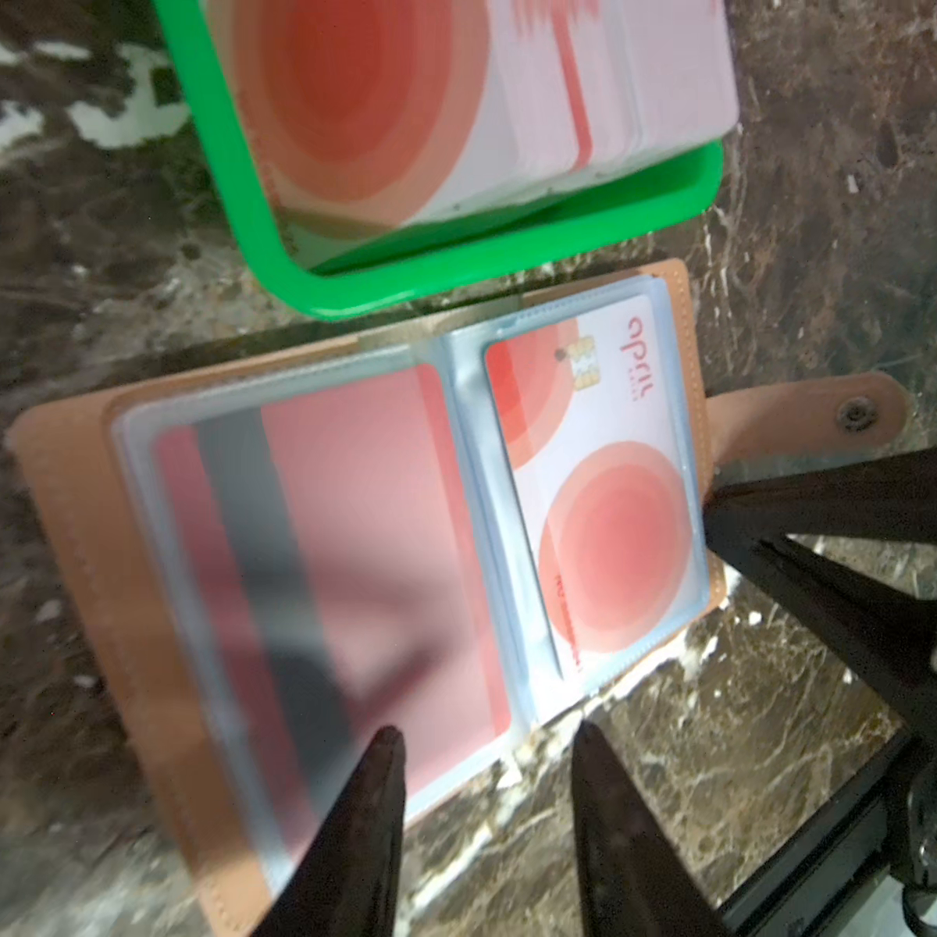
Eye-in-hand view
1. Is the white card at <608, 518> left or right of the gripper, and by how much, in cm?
3.3cm to the right
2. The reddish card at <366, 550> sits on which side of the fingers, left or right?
left
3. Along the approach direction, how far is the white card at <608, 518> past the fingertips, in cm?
5.3cm
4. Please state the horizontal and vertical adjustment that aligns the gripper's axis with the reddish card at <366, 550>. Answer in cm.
2.4cm to the left, 2.4cm up
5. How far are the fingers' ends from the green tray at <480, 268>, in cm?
7.9cm
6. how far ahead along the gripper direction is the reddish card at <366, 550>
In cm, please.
2.5cm
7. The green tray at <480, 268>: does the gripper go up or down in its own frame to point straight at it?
up
